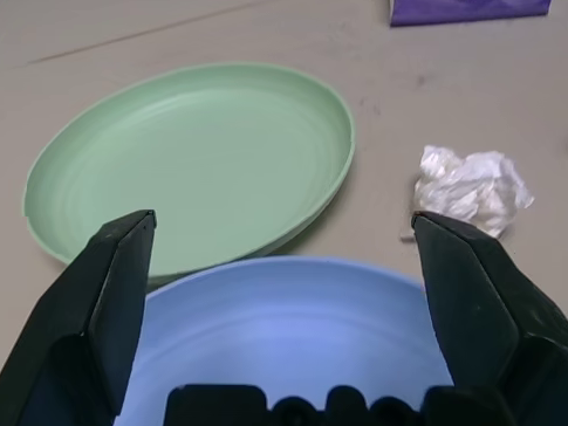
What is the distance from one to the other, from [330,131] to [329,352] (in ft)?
0.44

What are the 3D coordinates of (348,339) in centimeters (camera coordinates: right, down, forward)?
(2.4, 4.8, 17.9)

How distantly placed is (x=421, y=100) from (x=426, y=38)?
0.09m

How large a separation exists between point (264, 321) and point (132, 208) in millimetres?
110

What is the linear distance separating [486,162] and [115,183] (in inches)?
7.88

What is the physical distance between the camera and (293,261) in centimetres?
18.8

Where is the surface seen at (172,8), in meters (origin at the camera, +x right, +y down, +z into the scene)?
(-0.125, -0.231, 0.500)

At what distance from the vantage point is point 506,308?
0.09 m

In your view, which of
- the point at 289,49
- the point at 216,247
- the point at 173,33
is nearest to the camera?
the point at 216,247

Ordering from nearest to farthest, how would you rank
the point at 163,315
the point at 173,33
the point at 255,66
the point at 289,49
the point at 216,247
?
the point at 163,315 → the point at 216,247 → the point at 255,66 → the point at 289,49 → the point at 173,33

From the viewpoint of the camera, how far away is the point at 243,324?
0.616 ft

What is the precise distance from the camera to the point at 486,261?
96mm

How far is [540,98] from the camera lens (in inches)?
11.34

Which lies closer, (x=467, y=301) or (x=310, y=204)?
(x=467, y=301)

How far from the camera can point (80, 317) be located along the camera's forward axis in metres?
0.08

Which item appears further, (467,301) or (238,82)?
(238,82)

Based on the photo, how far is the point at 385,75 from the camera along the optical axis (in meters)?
0.33

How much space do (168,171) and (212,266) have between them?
10.1 centimetres

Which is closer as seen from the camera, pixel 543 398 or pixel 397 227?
pixel 543 398

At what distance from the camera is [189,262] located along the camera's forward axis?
21.5 centimetres

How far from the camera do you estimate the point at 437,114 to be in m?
0.29

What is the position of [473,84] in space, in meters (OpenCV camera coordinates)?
(0.125, -0.085, 0.308)

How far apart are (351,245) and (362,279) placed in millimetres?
42
